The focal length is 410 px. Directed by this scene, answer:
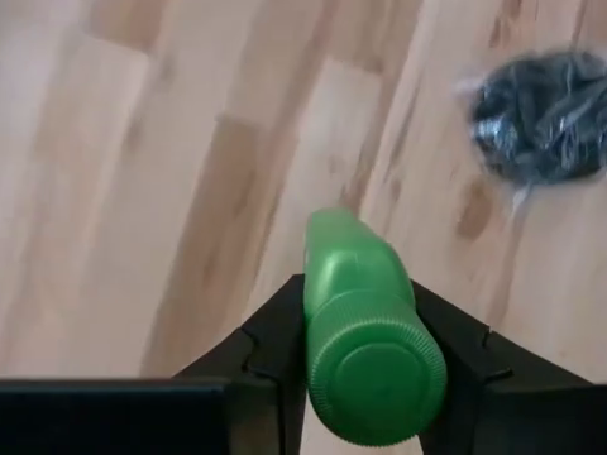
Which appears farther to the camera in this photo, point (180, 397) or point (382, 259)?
point (382, 259)

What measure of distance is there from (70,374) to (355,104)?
20.9 centimetres

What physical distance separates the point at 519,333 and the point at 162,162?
8.73 inches

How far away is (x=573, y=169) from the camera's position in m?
0.228

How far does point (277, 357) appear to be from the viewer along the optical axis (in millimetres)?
65

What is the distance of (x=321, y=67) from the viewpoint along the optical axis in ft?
0.742

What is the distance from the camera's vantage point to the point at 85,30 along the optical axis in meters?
0.217

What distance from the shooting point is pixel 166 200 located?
21.9cm

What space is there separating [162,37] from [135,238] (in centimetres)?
10.8

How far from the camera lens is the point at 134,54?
8.61 inches

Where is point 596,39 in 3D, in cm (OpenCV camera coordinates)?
(17.5, -11.2, 23.9)

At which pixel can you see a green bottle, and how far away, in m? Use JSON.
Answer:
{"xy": [367, 331], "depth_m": 0.059}

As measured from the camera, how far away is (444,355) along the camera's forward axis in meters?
0.069

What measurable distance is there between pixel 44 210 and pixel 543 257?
27.6 cm

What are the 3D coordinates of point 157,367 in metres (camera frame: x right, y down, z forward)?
(-0.077, 0.074, 0.217)

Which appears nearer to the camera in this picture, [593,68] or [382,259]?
[382,259]

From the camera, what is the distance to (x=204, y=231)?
22.0cm

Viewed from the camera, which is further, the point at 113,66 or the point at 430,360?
the point at 113,66
